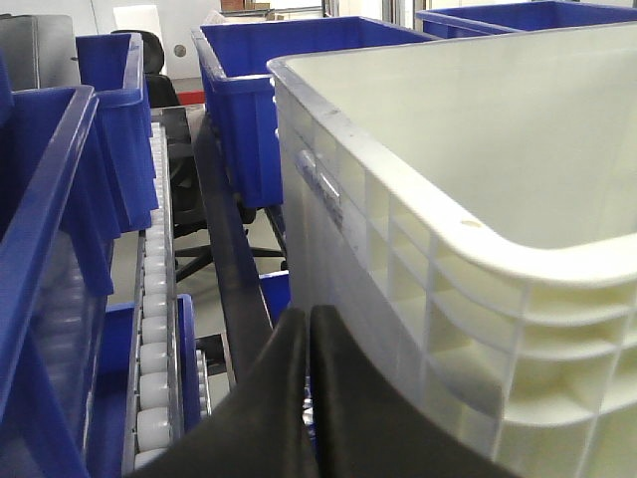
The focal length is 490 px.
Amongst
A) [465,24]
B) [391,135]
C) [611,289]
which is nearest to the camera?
[611,289]

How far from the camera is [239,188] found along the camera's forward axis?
0.622 metres

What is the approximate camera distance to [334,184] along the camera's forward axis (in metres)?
0.232

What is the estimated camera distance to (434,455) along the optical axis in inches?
2.44

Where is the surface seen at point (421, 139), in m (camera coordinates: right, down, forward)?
(0.093, -0.063, 0.393)

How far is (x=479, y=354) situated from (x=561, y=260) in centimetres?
4.5

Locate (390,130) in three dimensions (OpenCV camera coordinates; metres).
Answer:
(0.066, -0.069, 0.383)

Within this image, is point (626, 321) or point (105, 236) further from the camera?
point (105, 236)

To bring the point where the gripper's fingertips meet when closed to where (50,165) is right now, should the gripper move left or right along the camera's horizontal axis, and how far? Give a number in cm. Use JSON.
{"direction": "left", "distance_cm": 16.3}

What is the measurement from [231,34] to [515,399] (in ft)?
2.893

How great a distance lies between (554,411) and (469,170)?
0.301 metres

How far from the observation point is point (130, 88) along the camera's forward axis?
1.671 feet

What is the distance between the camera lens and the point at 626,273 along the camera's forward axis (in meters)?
0.113

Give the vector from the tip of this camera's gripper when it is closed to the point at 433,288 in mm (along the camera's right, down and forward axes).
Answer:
(40, -8, 32)

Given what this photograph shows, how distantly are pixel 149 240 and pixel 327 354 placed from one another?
0.513m

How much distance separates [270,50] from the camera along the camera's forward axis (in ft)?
3.050

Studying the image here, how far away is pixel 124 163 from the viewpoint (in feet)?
1.743

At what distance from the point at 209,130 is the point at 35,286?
2.151 ft

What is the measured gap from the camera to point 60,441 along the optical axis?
0.240 meters

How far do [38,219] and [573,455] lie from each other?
0.823 ft

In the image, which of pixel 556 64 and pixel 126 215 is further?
pixel 126 215

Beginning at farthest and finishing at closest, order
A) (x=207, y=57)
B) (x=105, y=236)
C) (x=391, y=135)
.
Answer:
(x=207, y=57) > (x=105, y=236) > (x=391, y=135)

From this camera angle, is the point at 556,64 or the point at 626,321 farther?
the point at 556,64

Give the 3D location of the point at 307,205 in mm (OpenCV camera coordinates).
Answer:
(1, -8, 303)

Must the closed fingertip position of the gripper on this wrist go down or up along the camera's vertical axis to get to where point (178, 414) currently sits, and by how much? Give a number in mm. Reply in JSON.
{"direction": "down", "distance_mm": 124}

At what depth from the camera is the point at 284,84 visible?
0.289 m

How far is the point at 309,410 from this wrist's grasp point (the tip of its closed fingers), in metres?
0.075
